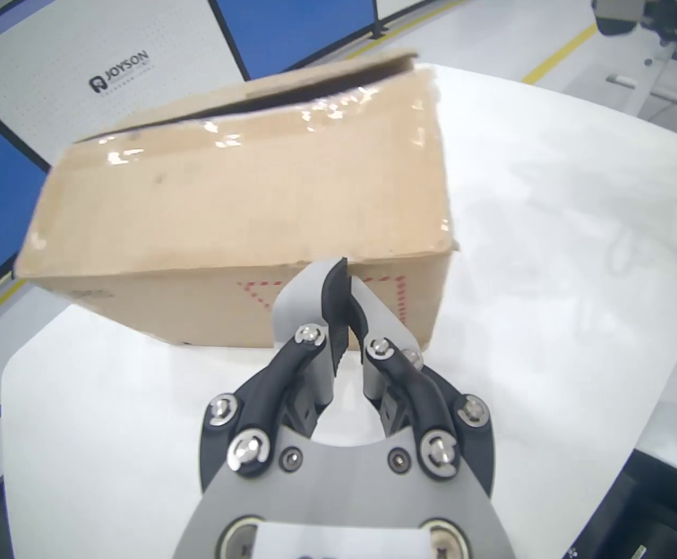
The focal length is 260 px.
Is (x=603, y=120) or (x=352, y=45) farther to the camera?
(x=352, y=45)

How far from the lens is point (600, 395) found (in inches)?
7.39

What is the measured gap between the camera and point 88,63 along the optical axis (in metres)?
1.36

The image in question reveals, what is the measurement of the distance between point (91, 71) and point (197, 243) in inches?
87.14

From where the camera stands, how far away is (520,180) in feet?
1.04

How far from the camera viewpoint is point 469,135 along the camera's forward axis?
383 millimetres

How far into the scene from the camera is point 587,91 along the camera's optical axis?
1386 millimetres

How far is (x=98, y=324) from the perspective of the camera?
363mm

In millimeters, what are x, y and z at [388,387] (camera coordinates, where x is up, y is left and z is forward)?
(-35, -16, 81)

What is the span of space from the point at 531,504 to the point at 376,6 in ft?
11.65

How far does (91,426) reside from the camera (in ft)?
0.93

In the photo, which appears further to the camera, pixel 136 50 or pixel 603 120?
pixel 136 50

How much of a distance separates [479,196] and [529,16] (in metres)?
3.38

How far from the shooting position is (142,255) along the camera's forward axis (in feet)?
0.49

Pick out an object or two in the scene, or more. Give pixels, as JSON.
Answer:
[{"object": "box", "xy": [238, 209]}]

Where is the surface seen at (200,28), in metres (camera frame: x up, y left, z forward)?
(1.675, 0.932, 1.610)

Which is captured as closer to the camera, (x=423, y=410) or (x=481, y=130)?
(x=423, y=410)

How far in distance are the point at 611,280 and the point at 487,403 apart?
17.7 cm
